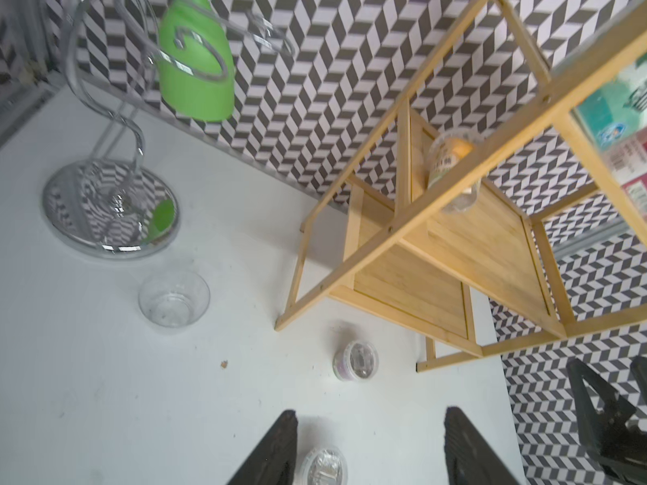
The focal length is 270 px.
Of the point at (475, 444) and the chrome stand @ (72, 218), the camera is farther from the chrome stand @ (72, 218).
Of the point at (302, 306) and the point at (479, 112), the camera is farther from the point at (479, 112).
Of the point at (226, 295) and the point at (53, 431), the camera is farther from the point at (226, 295).
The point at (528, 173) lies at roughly 58.9cm from the camera.
